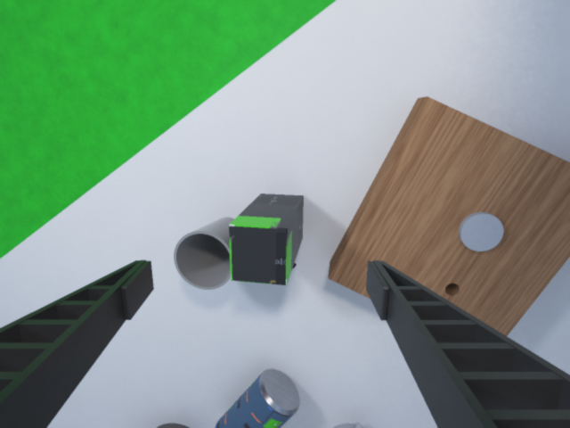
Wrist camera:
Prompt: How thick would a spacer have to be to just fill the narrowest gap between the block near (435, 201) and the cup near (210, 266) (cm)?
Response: 10 centimeters

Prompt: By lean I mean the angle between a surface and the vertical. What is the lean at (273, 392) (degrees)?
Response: 0°

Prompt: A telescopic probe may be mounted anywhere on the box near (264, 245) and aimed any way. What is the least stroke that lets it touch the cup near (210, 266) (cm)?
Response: 1 centimeter

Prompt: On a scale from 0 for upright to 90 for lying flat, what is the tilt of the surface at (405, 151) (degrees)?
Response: 90°

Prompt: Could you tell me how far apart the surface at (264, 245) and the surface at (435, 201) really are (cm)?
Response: 18 centimeters

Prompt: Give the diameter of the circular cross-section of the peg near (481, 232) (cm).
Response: 4 centimeters

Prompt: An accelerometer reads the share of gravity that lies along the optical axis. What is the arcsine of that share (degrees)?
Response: 72°

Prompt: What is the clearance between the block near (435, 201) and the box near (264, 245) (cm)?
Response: 4 centimeters

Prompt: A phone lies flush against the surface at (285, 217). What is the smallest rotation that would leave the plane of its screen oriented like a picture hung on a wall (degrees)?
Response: 0°

